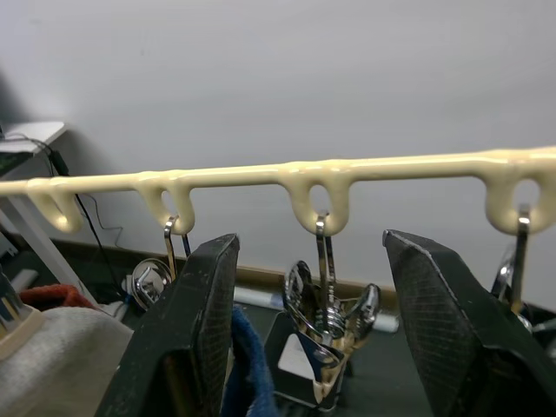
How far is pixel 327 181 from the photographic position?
112 millimetres

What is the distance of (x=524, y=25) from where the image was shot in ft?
1.791

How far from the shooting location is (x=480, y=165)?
0.314ft

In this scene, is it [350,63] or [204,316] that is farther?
[350,63]

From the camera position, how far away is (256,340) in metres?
0.139

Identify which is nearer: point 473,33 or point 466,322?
point 466,322

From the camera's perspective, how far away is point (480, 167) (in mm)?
96

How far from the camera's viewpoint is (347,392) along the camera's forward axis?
0.888 meters

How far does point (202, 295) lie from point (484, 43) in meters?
0.684

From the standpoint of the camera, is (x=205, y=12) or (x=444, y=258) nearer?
(x=444, y=258)

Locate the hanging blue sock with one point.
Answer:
(248,364)

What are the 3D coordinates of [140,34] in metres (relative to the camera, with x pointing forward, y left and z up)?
(0.718, 0.295, 0.360)

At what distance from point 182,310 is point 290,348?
970mm

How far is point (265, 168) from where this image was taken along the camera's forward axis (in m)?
0.120

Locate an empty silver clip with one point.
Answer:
[329,305]

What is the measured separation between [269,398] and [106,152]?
0.966m

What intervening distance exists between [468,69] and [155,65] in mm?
629

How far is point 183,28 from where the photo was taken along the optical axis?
0.686m

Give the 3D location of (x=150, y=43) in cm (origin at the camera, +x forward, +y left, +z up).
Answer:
(72.5, 27.6, 34.3)
